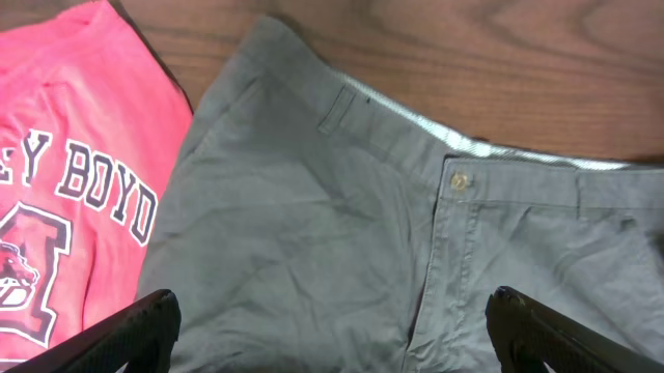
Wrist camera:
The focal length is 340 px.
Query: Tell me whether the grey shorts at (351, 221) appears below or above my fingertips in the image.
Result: Above
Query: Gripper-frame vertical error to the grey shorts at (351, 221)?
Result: 85 mm down
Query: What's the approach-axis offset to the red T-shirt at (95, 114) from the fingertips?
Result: About 193 mm
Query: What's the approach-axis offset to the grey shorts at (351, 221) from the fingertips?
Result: About 183 mm
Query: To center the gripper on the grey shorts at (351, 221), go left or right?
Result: Right
